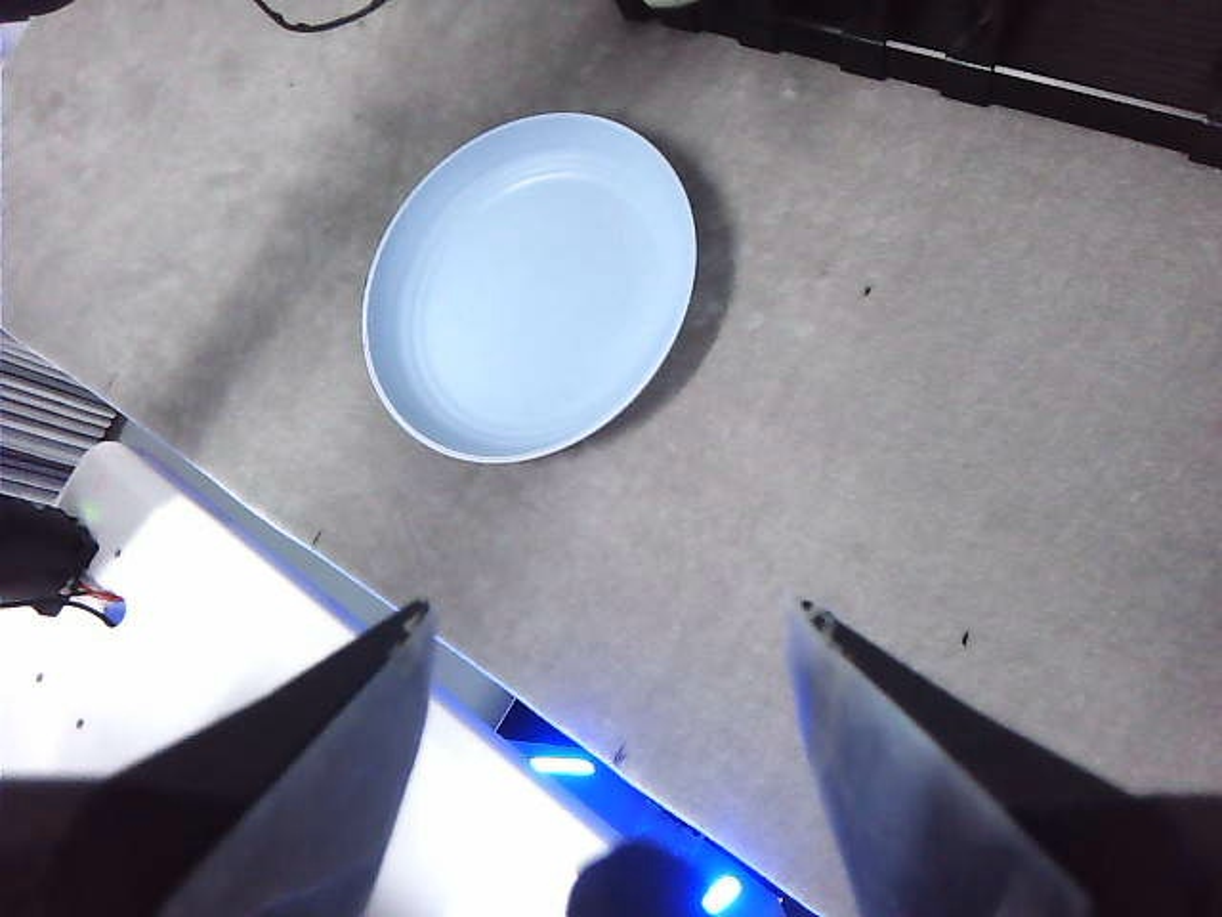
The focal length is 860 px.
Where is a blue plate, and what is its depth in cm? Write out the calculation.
Position in the image: (531, 283)
Opposite edges: (397, 421), (663, 155)
Size in the image = sqrt((663 - 397)^2 + (421 - 155)^2) = 376 px
Physical size: about 19.8 cm
Depth = focal length * physical size / size in the image = 860 * 19.8 / 376 = 45.3 cm
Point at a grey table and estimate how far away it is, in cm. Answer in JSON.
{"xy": [919, 344], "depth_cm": 39.8}
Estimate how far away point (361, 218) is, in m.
0.547
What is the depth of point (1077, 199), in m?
0.388
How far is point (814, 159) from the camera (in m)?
0.442
